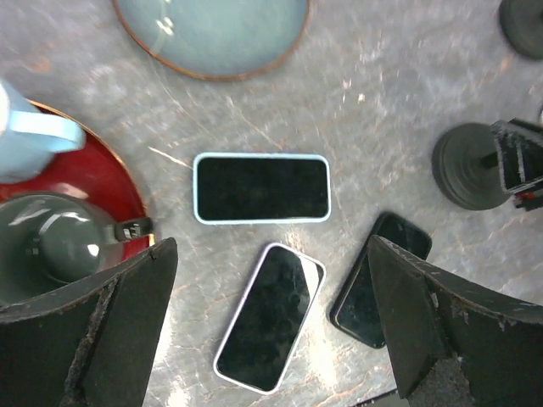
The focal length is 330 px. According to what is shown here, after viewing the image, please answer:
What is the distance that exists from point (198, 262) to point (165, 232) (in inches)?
1.81

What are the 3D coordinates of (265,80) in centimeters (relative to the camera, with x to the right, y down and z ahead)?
(-1.3, -14.3, 38.3)

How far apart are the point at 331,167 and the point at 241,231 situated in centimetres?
13.0

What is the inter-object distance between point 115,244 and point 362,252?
10.32 inches

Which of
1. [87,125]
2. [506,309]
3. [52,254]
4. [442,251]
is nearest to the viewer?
[506,309]

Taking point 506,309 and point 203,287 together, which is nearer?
point 506,309

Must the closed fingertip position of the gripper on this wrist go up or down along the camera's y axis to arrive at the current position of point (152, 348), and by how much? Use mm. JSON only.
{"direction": "down", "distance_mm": 33}

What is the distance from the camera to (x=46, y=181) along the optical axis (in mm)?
322

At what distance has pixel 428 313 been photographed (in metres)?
0.09

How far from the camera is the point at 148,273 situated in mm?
117

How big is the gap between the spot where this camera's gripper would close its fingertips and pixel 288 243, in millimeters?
228

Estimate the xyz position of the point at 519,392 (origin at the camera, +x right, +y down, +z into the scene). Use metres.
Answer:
(0.045, 0.034, 0.061)

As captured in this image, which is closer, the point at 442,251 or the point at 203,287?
the point at 203,287

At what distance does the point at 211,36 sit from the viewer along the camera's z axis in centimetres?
36.4

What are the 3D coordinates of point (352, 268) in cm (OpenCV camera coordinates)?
(8.9, 7.4, 38.8)

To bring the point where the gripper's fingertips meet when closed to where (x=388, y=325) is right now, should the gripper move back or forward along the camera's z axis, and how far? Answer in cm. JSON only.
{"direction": "back", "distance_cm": 2.6}

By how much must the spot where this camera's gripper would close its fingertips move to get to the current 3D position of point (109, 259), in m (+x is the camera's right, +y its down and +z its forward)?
(-0.133, 0.026, 0.119)

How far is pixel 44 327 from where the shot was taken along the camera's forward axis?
0.07m

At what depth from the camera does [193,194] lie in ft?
1.17

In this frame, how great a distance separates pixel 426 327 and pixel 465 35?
0.50m

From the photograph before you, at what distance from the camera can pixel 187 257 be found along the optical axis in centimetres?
35.1

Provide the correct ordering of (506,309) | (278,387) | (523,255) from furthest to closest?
1. (523,255)
2. (278,387)
3. (506,309)

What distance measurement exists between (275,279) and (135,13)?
0.31 metres

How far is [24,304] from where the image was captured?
0.265 feet

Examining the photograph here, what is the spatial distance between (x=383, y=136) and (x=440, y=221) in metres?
0.13

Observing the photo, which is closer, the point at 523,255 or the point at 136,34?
the point at 136,34

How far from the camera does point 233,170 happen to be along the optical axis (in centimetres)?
35.7
